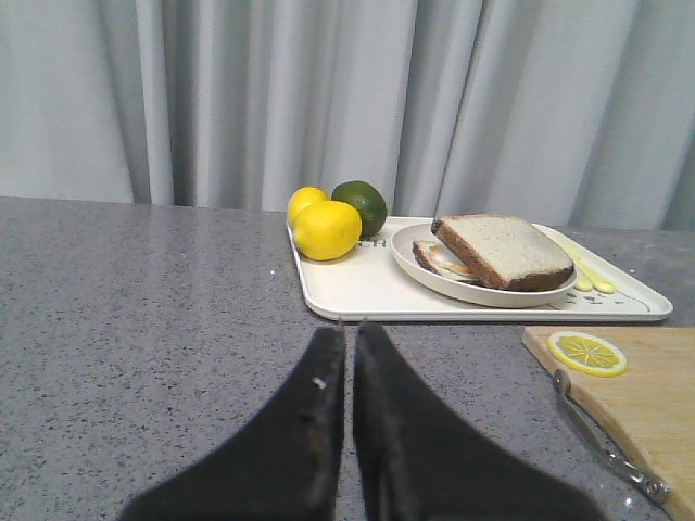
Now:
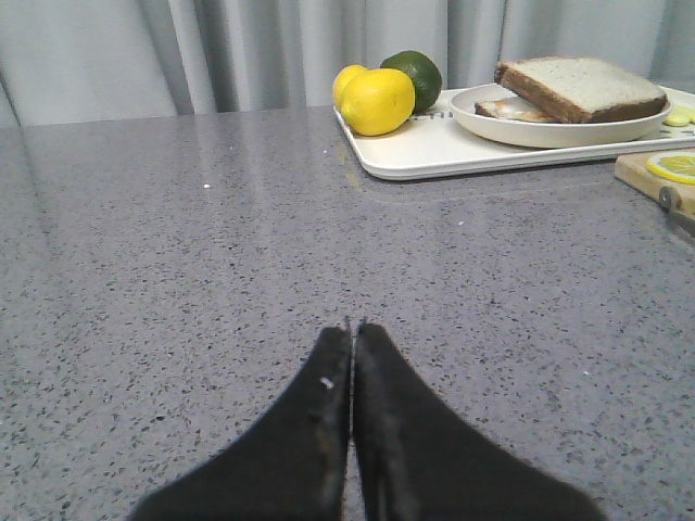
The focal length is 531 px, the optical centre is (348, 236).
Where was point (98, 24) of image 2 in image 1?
[71, 112]
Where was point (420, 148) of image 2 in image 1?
[360, 282]
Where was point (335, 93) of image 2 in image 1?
[289, 213]
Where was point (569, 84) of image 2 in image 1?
[494, 246]
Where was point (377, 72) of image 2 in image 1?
[329, 204]
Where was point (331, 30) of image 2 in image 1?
[294, 148]
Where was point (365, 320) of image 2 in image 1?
hidden
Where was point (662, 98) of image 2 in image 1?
[571, 268]
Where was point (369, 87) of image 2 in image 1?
[320, 220]
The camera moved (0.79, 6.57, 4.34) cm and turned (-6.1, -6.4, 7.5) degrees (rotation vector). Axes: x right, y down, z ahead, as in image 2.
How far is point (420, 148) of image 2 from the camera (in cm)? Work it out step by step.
Match in image 1: (360, 282)
Lens distortion: small
With the camera's turn undone = (360, 282) rotated by (6.1, 6.4, -7.5) degrees = (422, 220)
Shift in y = 220 - 148 = 72 px
Pixels from centre = 220 - 236 = -16 px
Depth = (focal length * move down - pixels from centre * move ahead) / shift = (531 * 6.57 - (-16) * 4.34) / 72 = (3488.67 - (-69.44)) / 72 = 3558.11 / 72 = 49.4 cm
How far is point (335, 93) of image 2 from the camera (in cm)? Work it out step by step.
Match in image 1: (289, 213)
Lens distortion: small
With the camera's turn undone = (289, 213) rotated by (6.1, 6.4, -7.5) degrees = (342, 160)
Shift in y = 160 - 93 = 67 px
Pixels from centre = 160 - 236 = -76 px
Depth = (focal length * move down - pixels from centre * move ahead) / shift = (531 * 6.57 - (-76) * 4.34) / 67 = (3488.67 - (-329.84)) / 67 = 3818.51 / 67 = 57.0 cm
